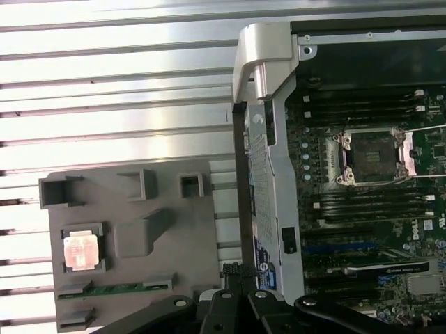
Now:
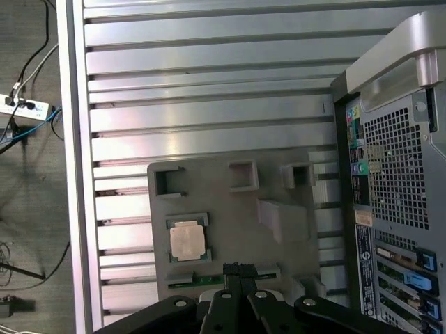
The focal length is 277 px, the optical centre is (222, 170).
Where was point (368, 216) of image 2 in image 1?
[255, 227]
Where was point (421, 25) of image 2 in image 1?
[252, 36]
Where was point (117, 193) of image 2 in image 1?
[20, 202]
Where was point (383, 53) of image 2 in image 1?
[238, 64]
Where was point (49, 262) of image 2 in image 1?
hidden
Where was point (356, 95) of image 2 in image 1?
[245, 104]
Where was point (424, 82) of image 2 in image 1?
[259, 94]
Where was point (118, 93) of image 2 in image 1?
[24, 103]
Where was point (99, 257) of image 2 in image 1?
[1, 266]
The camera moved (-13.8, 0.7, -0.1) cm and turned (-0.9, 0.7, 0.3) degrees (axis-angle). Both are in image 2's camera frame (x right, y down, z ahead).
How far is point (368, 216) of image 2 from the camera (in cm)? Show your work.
Same point in image 1: (255, 227)
Lens distortion: small
Corrected for the turn = (255, 227) rotated by (0.9, -0.7, -0.3) degrees = (252, 222)
Parallax in x = 252 − 368 = -116 px
Pixels from centre = 252 − 222 = 30 px
Depth = (focal length × move right − pixels from centre × move ahead) / parallax = (277 × (-13.8) − 30 × (-0.1)) / (-116) = (-3822.6 − (-3)) / (-116) = -3819.6 / (-116) = 32.9 cm
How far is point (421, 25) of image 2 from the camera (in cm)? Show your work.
Same point in image 1: (252, 36)
Lens distortion: small
Corrected for the turn = (252, 36) rotated by (0.9, -0.7, -0.3) degrees = (248, 31)
Parallax in x = 248 − 421 = -173 px
Pixels from centre = 248 − 222 = 26 px
Depth = (focal length × move right − pixels from centre × move ahead) / parallax = (277 × (-13.8) − 26 × (-0.1)) / (-173) = (-3822.6 − (-2.6)) / (-173) = -3820 / (-173) = 22.1 cm
